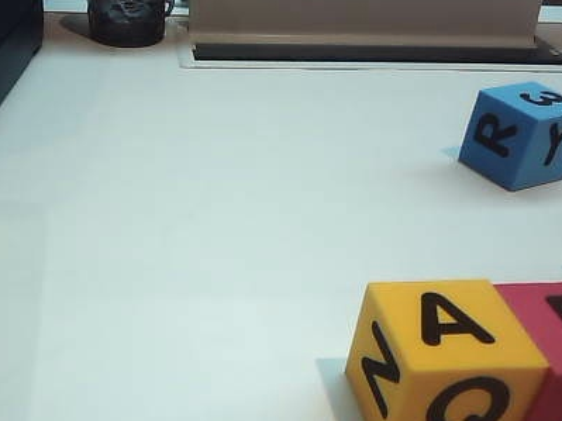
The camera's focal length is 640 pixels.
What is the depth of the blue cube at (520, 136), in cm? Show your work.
Physical span ≈ 7.3 cm
Edges: (499, 184), (543, 86)
Span in pixels = √((543 − 499)² + (184 − 86)²) = 107 px
Depth = focal length × physical span ÷ span in pixels = 640 × 7.3 ÷ 107 = 43.7 cm
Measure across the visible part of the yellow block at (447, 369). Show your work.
Physical span ≈ 7.8 cm
Edges: (347, 373), (547, 367)
Span in pixels = √((547 − 347)² + (373 − 367)²) = 200 px
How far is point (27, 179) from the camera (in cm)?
41.0
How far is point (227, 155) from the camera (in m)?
0.446
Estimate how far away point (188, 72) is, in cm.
57.0
